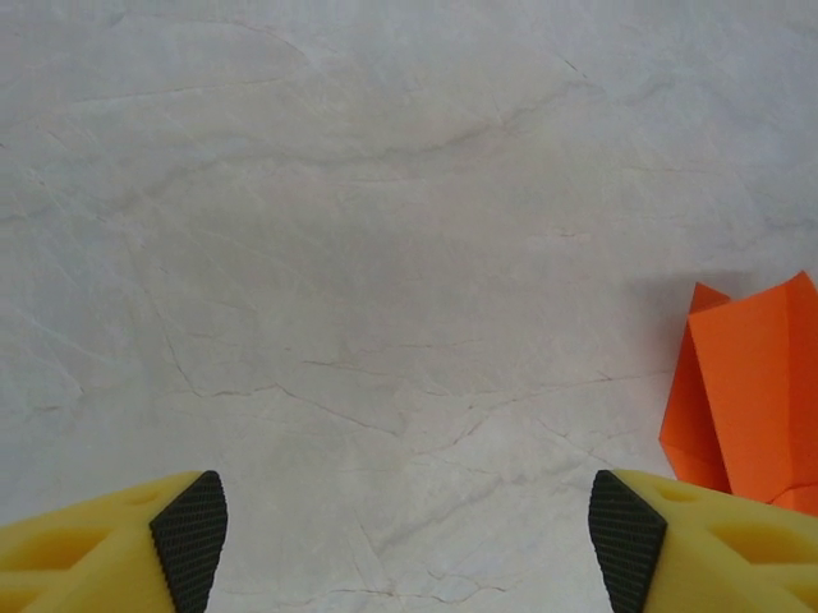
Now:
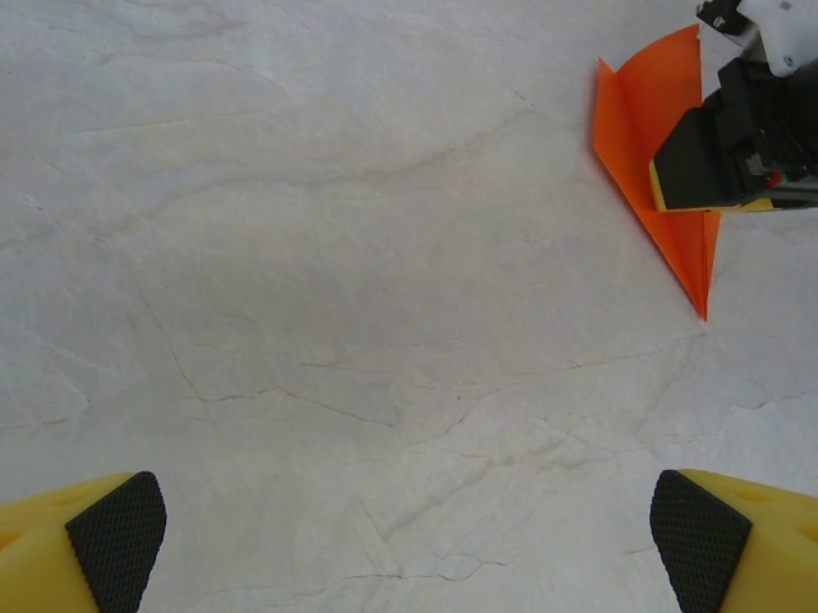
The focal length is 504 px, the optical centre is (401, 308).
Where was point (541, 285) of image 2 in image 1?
[574, 285]
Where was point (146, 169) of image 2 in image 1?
[152, 142]
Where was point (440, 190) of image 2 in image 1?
[469, 174]
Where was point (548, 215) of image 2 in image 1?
[591, 205]
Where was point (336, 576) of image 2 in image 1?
[324, 588]
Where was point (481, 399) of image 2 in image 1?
[495, 409]
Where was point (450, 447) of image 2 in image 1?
[456, 460]
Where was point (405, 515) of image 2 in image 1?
[402, 530]
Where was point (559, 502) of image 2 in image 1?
[571, 528]
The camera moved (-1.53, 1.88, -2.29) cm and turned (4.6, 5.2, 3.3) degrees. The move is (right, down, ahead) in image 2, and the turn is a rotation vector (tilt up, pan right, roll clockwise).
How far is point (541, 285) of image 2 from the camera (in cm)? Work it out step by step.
Match in image 1: (574, 285)
Lens distortion: small
Without the rotation = (574, 285) rotated by (-4.6, -5.2, -3.3) degrees = (524, 317)
Disparity in y = 317 - 285 = 32 px
Pixels from centre = 317 - 308 = 9 px
Depth = (focal length · move down - pixels from centre · move ahead) / disparity = (504 · 1.88 - 9 · (-2.29)) / 32 = (947.52 - (-20.61)) / 32 = 968.13 / 32 = 30.3 cm
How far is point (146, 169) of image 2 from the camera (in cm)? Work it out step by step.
Match in image 1: (152, 142)
Lens distortion: small
Without the rotation = (152, 142) rotated by (-4.6, -5.2, -3.3) degrees = (90, 195)
Disparity in x = 90 - 146 = -56 px
Pixels from centre = 90 - 401 = -311 px
Depth = (focal length · move right - pixels from centre · move ahead) / disparity = (504 · (-1.53) - (-311) · (-2.29)) / (-56) = (-771.12 - 712.19) / (-56) = -1483.31 / (-56) = 26.5 cm
